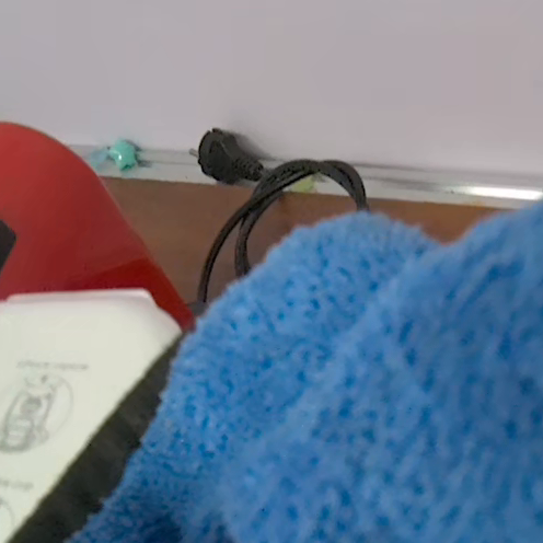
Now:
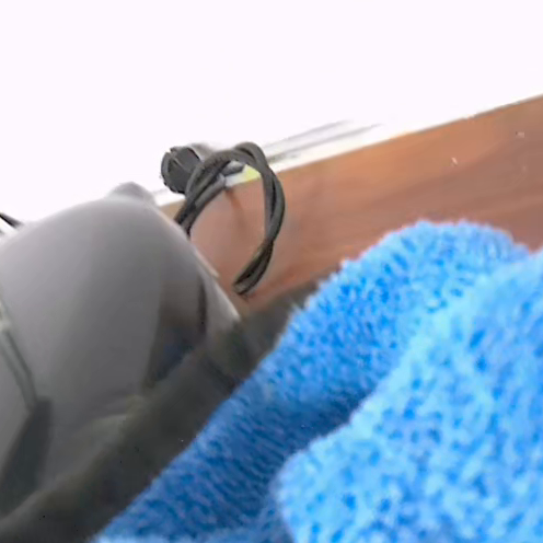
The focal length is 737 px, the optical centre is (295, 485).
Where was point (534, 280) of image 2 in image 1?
moved
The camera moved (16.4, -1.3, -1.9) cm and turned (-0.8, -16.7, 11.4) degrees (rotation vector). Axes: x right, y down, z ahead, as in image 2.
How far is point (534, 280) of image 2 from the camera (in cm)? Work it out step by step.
Match in image 1: it moved, so can't triangulate
Depth ≈ 5.5 cm
